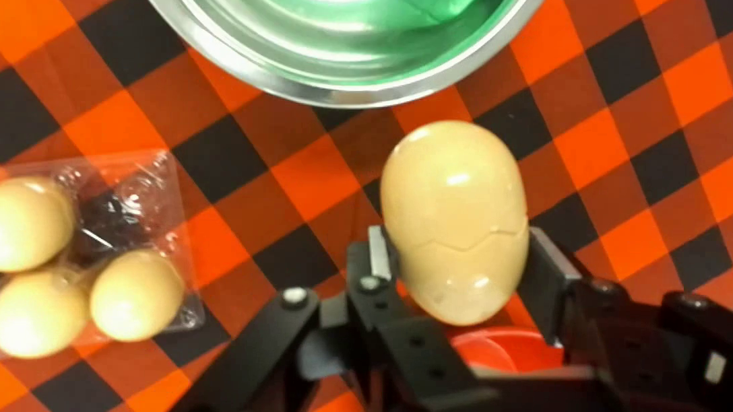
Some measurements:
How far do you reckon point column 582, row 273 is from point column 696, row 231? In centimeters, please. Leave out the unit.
27.9
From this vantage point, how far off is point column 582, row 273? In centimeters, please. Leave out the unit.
13.7
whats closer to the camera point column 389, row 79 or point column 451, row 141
point column 451, row 141
